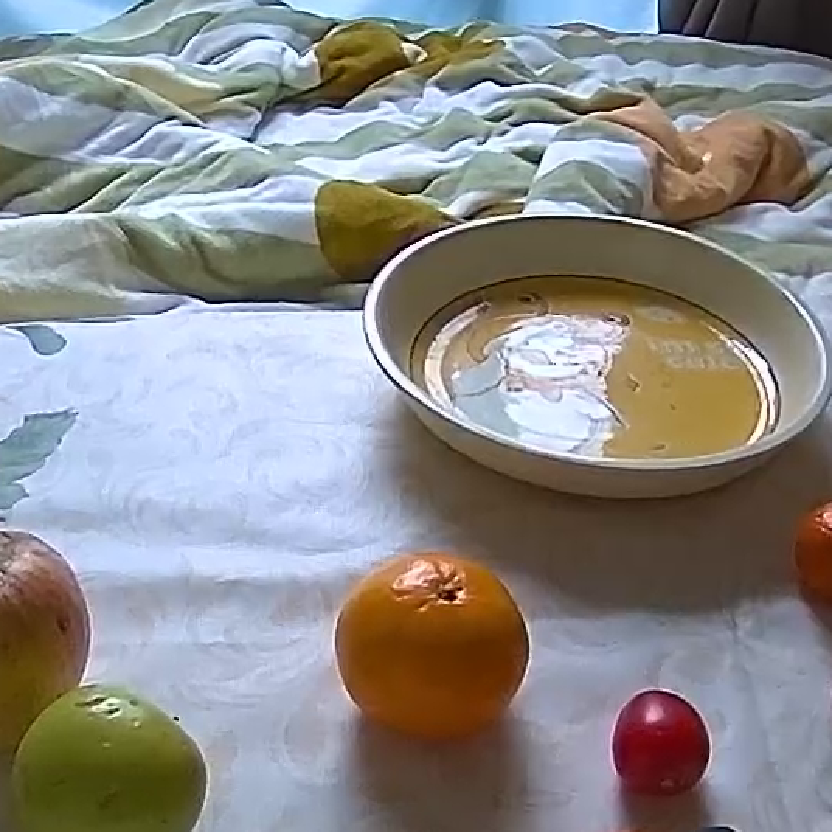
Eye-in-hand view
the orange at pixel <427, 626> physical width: 0.056 m
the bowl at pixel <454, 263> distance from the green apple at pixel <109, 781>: 0.315 m
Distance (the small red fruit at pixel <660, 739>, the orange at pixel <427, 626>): 0.075 m
